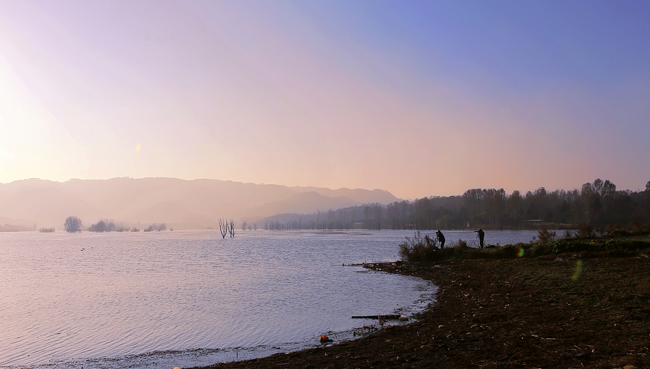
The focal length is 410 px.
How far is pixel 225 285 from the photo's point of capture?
28403mm

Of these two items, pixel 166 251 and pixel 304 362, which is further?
pixel 166 251

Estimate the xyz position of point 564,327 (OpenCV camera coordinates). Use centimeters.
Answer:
(628, 377, 1070)

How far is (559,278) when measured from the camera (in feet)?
60.9

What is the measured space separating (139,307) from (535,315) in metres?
17.9

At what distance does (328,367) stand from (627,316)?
8185 millimetres

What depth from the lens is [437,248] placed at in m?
38.6

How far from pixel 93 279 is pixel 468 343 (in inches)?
1295

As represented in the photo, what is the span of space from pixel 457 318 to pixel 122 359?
10702 millimetres

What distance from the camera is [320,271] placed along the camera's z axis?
36.6m

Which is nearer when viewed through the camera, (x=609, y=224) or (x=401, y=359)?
(x=401, y=359)

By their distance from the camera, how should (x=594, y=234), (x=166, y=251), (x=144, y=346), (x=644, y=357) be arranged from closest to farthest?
(x=644, y=357) → (x=144, y=346) → (x=594, y=234) → (x=166, y=251)

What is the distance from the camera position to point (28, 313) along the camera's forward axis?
19.5 meters

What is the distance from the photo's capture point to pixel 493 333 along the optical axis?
11.1 meters

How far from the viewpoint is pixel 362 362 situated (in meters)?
9.39

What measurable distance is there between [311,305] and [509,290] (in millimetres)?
9189

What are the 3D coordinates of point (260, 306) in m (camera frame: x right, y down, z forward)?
(-3.11, 5.96, 19.90)

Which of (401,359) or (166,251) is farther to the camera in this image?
(166,251)

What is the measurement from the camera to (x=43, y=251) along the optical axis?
79.7m

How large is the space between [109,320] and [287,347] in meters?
9.69

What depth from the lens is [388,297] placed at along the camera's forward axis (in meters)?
21.4

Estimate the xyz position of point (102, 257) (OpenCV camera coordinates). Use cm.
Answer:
(-3423, 1123, 6297)

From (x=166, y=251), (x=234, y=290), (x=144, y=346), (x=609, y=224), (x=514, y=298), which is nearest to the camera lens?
(x=144, y=346)
